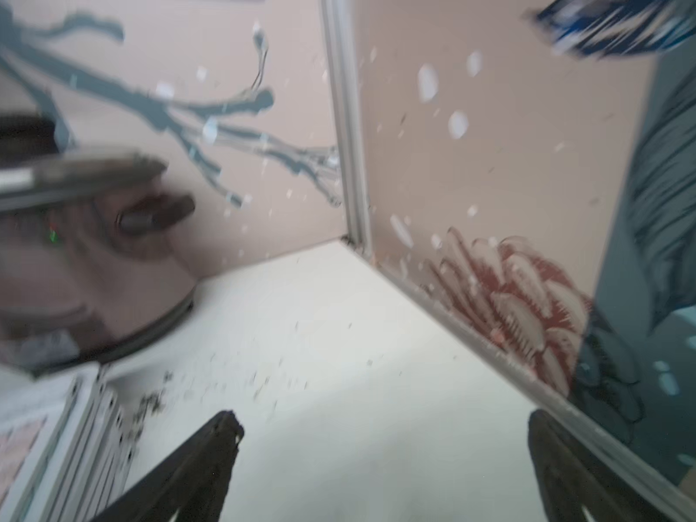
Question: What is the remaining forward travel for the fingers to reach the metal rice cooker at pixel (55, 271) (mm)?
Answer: 153 mm from the fingertips.

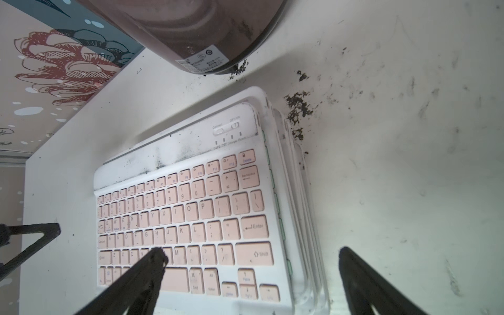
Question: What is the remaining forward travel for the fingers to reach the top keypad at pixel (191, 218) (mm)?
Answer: 52 mm from the fingertips.

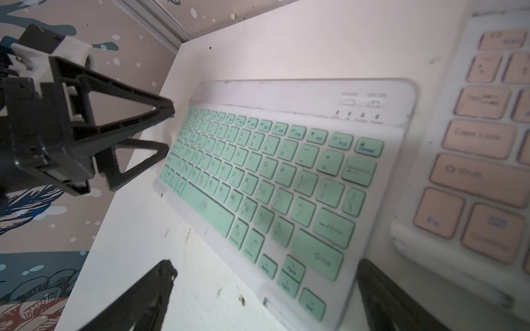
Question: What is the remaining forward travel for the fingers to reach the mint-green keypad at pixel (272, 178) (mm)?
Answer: 63 mm from the fingertips.

